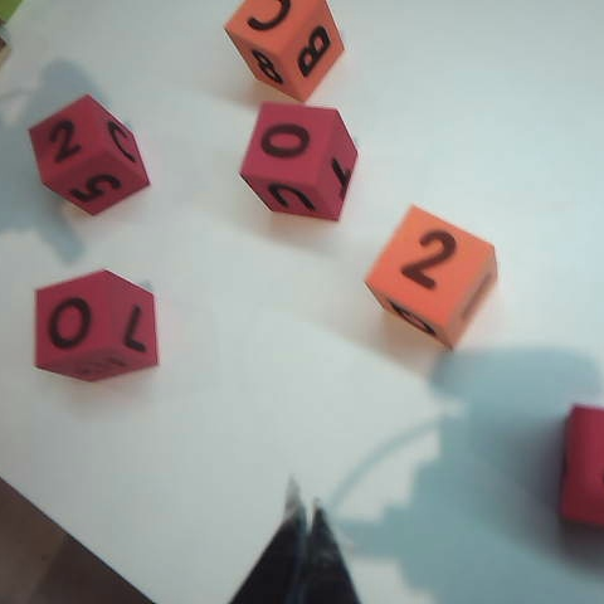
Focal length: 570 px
<question>I'm aiming for the orange cube seen at (x=433, y=273): left or right from here?</question>
<answer>right</answer>
<question>Tell me the sideways offset of the pink O-topped cube seen at (x=301, y=151) relative to the end effector.</question>
<answer>left by 0.032 m</answer>
<question>How far should I advance the hand so its fingertips are level with the orange cube seen at (x=433, y=273)?</question>
<answer>0.198 m</answer>
<question>Teleop check — nudging the hand 0.13 m forward, would it still be short of the pink O-topped cube seen at (x=301, y=151)?</question>
<answer>yes</answer>
